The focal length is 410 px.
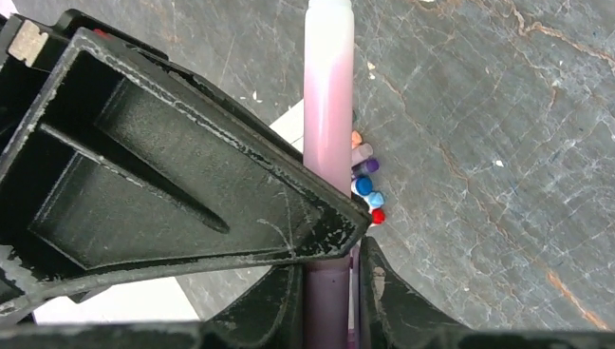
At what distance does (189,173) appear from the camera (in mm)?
111

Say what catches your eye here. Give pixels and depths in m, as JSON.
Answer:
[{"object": "pink pen", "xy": [328, 87], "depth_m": 0.115}]

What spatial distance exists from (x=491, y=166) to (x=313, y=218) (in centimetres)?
19.1

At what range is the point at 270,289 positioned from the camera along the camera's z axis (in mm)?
95

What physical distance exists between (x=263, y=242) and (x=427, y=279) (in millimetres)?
248

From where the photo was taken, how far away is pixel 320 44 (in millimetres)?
117

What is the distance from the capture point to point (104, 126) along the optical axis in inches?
4.37

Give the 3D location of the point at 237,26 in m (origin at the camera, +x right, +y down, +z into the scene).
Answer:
(-0.059, -0.128, 0.366)

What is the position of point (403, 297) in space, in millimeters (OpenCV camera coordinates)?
(21, 27, 86)

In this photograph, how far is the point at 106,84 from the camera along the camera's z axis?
10.5cm

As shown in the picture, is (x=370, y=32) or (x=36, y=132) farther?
(x=370, y=32)

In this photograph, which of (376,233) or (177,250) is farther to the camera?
(376,233)

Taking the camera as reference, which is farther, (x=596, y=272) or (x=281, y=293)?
(x=596, y=272)

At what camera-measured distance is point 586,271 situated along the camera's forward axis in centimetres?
24.0

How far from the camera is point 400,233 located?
32.6 cm

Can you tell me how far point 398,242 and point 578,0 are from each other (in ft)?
0.67

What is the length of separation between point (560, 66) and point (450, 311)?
0.20 m

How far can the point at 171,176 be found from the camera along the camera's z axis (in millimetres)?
112
